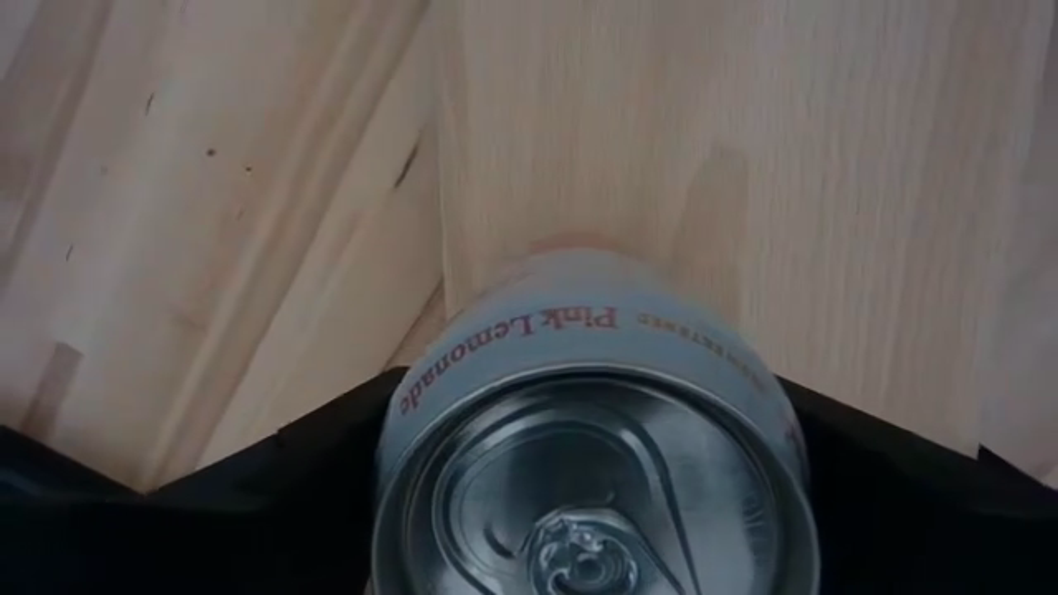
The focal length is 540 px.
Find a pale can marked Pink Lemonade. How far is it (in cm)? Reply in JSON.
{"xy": [595, 432], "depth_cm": 7.4}
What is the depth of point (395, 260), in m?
0.233
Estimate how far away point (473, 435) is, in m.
0.075
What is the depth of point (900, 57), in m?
0.180
